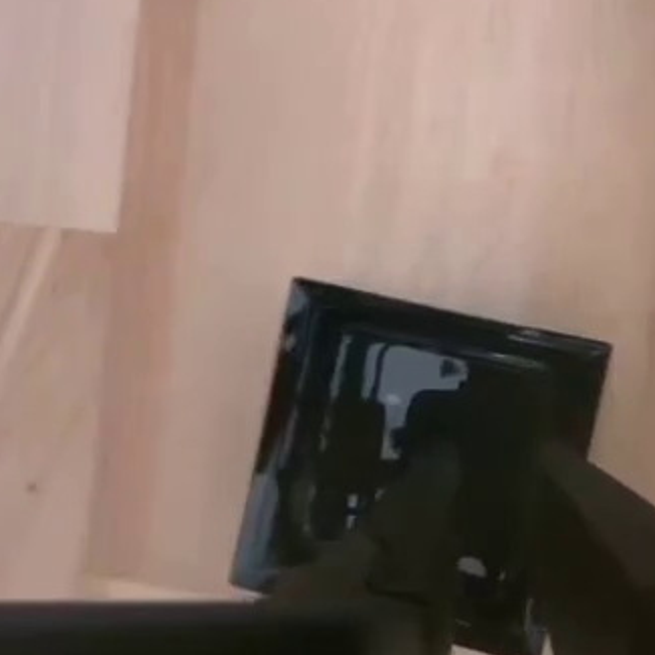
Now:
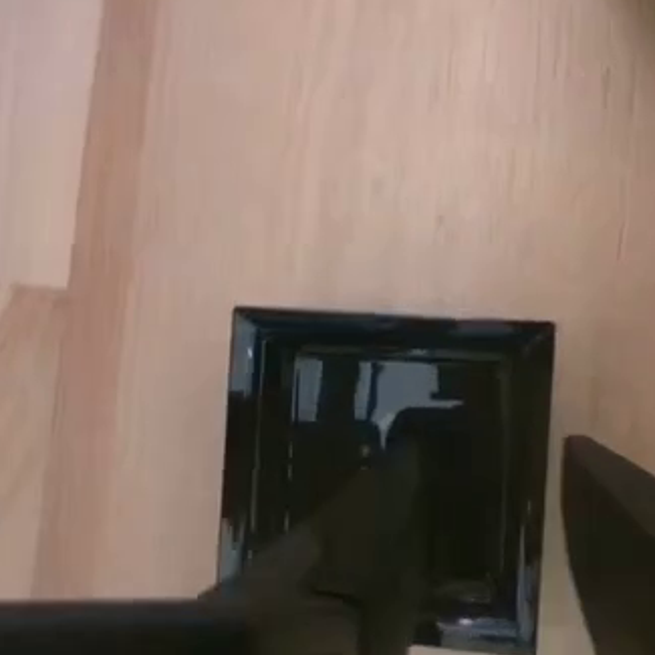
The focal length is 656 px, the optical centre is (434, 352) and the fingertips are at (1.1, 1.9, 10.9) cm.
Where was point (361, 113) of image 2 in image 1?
[416, 50]
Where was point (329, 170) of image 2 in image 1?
[383, 112]
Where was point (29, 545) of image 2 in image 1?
[83, 489]
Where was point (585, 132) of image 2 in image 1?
[646, 65]
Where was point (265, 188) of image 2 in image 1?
[317, 133]
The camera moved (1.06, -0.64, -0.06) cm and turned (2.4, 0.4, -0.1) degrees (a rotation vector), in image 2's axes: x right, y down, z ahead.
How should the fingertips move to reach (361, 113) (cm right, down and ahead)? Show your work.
Match in image 1: (416, 50)
Lens distortion: small
Without the rotation = (416, 50) rotated by (-2.4, -0.4, 0.1) degrees = (412, 83)
Disparity in x = 412 - 361 = 51 px
Pixels from centre = 412 - 434 = -22 px
Depth = (focal length · move right - pixels from centre · move ahead) / disparity = (656 · 1.06 - (-22) · (-0.06)) / 51 = (695.36 - 1.32) / 51 = 694.04 / 51 = 13.6 cm
Right of the camera = (x - centre x) · depth / focal length = (361 - 434) · 13.6 / 656 = -1.5 cm
Down from the camera = (y - centre y) · depth / focal length = (113 - 352) · 13.6 / 656 = -5.0 cm
From the fingertips = (right, down, depth) - fingertips = (-1.5, -5.0, 13.6) - (1.1, 1.9, 10.9) = (-2.6, -6.9, 2.7) cm
Between the fingers? no
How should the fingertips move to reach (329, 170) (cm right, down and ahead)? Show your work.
Match in image 1: (383, 112)
Lens distortion: small
Without the rotation = (383, 112) rotated by (-2.4, -0.4, 0.1) degrees = (380, 142)
Disparity in x = 380 - 329 = 51 px
Pixels from centre = 380 - 434 = -54 px
Depth = (focal length · move right - pixels from centre · move ahead) / disparity = (656 · 1.06 - (-54) · (-0.06)) / 51 = (695.36 - 3.24) / 51 = 692.12 / 51 = 13.6 cm
Right of the camera = (x - centre x) · depth / focal length = (329 - 434) · 13.6 / 656 = -2.2 cm
Down from the camera = (y - centre y) · depth / focal length = (170 - 352) · 13.6 / 656 = -3.8 cm
From the fingertips = (right, down, depth) - fingertips = (-2.2, -3.8, 13.6) - (1.1, 1.9, 10.9) = (-3.3, -5.7, 2.7) cm
Between the fingers? no
